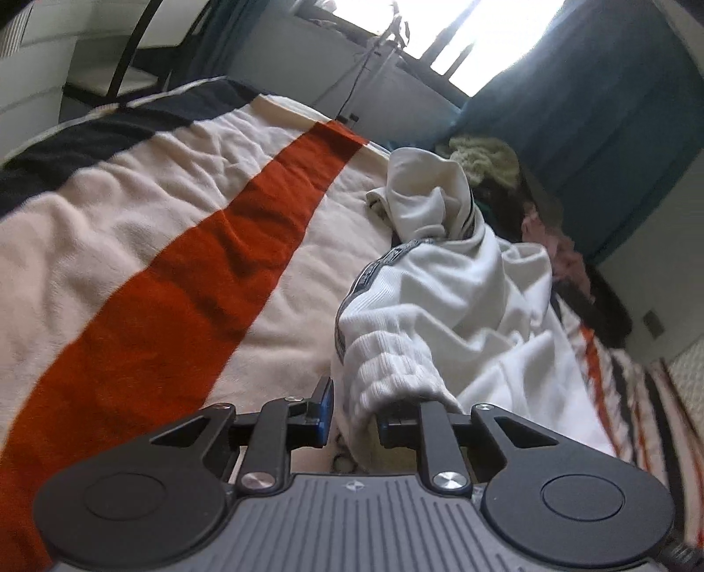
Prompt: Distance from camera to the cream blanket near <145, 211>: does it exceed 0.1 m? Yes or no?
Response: yes

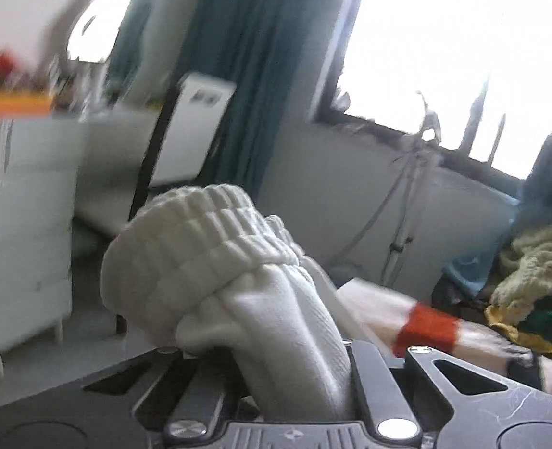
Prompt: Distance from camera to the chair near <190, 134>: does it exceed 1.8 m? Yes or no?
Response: no

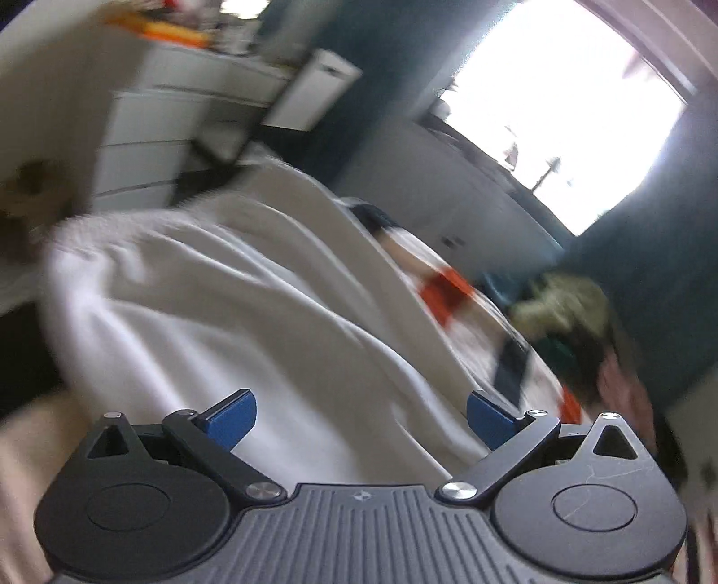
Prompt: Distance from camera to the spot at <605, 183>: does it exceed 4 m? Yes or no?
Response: no

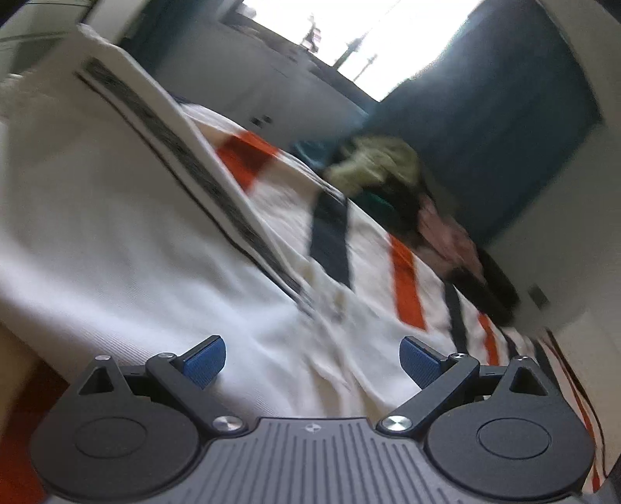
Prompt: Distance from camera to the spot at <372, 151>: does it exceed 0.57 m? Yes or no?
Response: yes

